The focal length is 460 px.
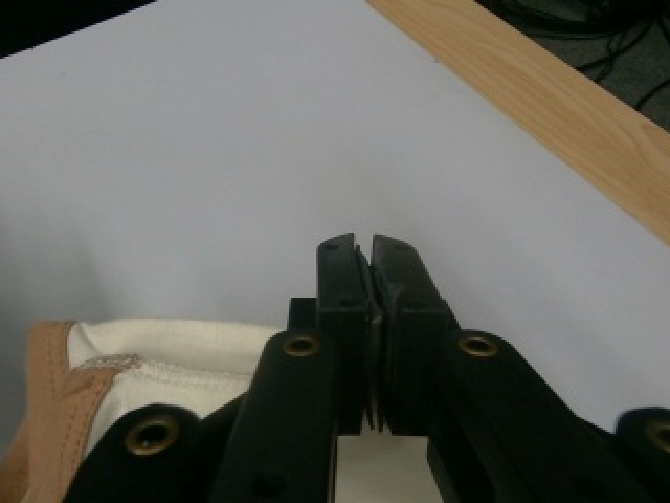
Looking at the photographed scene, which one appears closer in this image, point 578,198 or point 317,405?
point 317,405

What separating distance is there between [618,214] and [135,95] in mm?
320

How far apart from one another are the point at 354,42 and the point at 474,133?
4.69 inches

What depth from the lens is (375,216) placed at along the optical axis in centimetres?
26.2

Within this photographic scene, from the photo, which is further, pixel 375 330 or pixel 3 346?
pixel 3 346

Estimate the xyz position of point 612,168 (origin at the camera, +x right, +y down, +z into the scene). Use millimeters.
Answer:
(183, -55, 306)

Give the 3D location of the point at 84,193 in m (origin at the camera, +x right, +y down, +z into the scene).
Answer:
(-0.154, -0.035, 0.273)

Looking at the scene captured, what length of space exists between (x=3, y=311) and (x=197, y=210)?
11.5cm

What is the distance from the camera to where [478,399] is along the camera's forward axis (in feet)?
0.204

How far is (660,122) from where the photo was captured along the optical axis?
46.69 inches

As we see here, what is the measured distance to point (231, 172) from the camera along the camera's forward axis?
28.0cm

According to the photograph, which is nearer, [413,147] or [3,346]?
[3,346]

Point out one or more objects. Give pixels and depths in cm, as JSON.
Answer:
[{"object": "wooden strip", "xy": [610, 126], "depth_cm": 32.5}]

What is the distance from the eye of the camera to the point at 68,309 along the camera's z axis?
234mm

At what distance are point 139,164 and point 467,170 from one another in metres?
0.205

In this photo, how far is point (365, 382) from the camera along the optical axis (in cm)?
8.4

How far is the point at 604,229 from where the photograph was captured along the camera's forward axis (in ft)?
0.839

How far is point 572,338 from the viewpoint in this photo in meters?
0.223
